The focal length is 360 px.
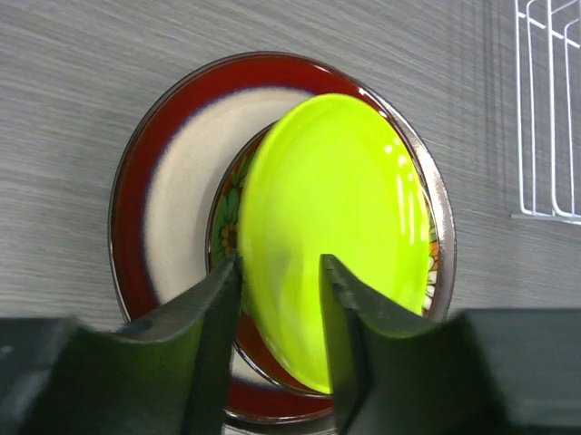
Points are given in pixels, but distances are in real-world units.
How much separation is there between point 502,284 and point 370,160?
210mm

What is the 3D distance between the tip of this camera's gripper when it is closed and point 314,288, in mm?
27

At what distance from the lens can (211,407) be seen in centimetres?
8.9

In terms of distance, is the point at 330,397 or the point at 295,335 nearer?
the point at 295,335

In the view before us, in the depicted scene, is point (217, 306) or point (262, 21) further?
point (262, 21)

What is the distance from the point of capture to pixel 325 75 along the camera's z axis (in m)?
0.21

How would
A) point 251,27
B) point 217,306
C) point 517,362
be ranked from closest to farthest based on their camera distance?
1. point 517,362
2. point 217,306
3. point 251,27

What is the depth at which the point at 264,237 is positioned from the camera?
0.15 metres

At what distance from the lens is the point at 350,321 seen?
8.6 cm

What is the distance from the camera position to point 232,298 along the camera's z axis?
125 mm

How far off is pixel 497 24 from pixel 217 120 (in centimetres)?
33.6

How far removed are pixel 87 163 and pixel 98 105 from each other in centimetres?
3.5

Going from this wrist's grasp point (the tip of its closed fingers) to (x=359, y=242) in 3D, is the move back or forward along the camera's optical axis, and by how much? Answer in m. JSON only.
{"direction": "forward", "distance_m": 0.035}

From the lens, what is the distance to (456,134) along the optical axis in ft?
1.03

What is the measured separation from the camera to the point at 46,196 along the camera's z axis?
0.18 meters

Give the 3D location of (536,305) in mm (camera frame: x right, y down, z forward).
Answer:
(228, 81, 328)

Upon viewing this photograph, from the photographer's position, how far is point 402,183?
0.653 ft

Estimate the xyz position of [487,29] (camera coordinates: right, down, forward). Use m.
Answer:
(0.197, -0.190, 0.352)

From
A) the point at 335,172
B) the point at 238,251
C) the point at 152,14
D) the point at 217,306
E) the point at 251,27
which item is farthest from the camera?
the point at 251,27

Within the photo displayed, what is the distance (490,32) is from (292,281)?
35.1cm

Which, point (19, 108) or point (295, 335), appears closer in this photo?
point (295, 335)

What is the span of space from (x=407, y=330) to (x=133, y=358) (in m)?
0.05

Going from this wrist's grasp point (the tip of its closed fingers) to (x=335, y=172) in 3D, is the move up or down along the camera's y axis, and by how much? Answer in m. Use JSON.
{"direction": "up", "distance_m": 0.042}

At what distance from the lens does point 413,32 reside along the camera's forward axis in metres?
0.31

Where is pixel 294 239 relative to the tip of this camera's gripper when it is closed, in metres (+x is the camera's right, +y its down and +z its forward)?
(0.005, -0.009, 0.015)

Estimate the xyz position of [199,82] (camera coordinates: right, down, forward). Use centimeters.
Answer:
(-4.5, -6.7, 17.5)

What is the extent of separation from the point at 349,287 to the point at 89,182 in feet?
0.53
